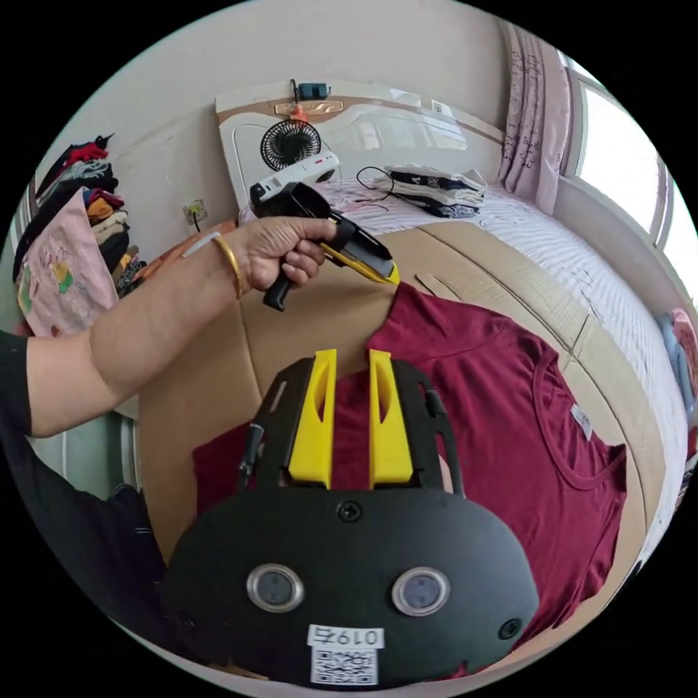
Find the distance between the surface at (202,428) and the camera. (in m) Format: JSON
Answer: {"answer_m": 0.198}
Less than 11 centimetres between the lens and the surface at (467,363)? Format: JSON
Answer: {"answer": false}
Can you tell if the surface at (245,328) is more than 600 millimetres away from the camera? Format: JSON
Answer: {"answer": false}
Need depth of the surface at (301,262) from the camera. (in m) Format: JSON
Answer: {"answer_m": 0.207}
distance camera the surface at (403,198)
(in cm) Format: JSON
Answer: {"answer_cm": 60.6}
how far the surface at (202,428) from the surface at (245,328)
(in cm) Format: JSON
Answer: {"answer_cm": 15.1}
